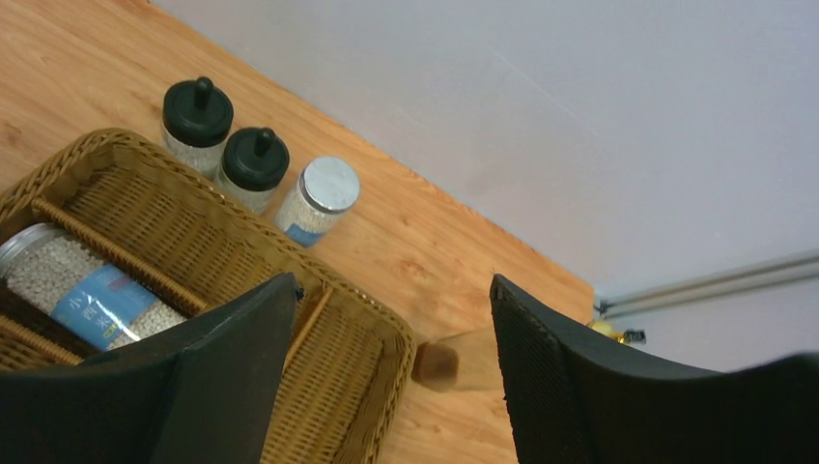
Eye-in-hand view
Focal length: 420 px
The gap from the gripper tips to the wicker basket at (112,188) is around forty-one centimetres.
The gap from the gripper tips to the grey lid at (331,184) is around twenty-six centimetres.
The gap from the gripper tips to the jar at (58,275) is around thirty-three centimetres.
